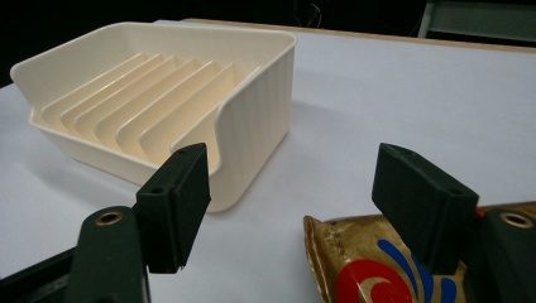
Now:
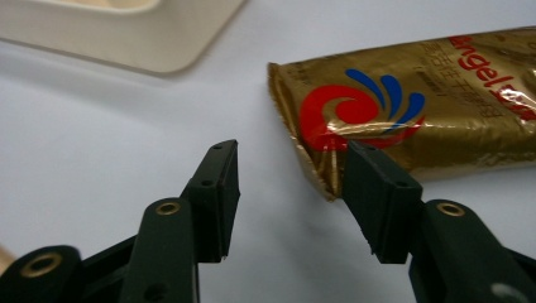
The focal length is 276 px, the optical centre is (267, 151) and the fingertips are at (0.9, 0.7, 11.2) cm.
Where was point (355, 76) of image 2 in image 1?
[387, 249]
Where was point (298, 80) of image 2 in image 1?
[334, 246]
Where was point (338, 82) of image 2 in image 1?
[371, 256]
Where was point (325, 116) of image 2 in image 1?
[361, 298]
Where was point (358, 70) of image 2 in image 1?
[389, 241]
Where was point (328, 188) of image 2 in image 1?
out of view
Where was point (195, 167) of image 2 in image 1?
out of view
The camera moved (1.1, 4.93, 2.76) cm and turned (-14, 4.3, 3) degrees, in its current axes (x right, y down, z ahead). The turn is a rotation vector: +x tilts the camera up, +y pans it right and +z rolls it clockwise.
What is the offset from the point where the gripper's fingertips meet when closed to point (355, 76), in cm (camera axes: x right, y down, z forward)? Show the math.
In image 1: (387, 249)
Lens distortion: small
With the camera's turn undone = (387, 249) rotated by (14, -4.3, -3) degrees = (361, 171)
Disparity in y = 171 - 76 = 95 px
Pixels from centre = 171 - 151 = 20 px
Depth = (focal length · move down - pixels from centre · move ahead) / disparity = (276 · 4.93 - 20 · 2.76) / 95 = (1360.68 - 55.2) / 95 = 1305.48 / 95 = 13.7 cm
Right of the camera = (x - centre x) · depth / focal length = (355 - 267) · 13.7 / 276 = 4.4 cm
Down from the camera = (y - centre y) · depth / focal length = (76 - 151) · 13.7 / 276 = -3.7 cm
Offset = (right, down, depth) - fingertips = (4.4, -3.7, 13.7) - (0.9, 0.7, 11.2) = (3.5, -4.4, 2.5) cm
Between the fingers? no
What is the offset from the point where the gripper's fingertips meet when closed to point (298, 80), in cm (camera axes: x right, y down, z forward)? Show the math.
In image 1: (334, 246)
Lens distortion: small
With the camera's turn undone = (334, 246) rotated by (14, -4.3, -3) degrees = (312, 171)
Disparity in y = 171 - 80 = 91 px
Pixels from centre = 171 - 151 = 20 px
Depth = (focal length · move down - pixels from centre · move ahead) / disparity = (276 · 4.93 - 20 · 2.76) / 91 = (1360.68 - 55.2) / 91 = 1305.48 / 91 = 14.3 cm
Right of the camera = (x - centre x) · depth / focal length = (298 - 267) · 14.3 / 276 = 1.6 cm
Down from the camera = (y - centre y) · depth / focal length = (80 - 151) · 14.3 / 276 = -3.7 cm
Offset = (right, down, depth) - fingertips = (1.6, -3.7, 14.3) - (0.9, 0.7, 11.2) = (0.7, -4.4, 3.1) cm
Between the fingers? no
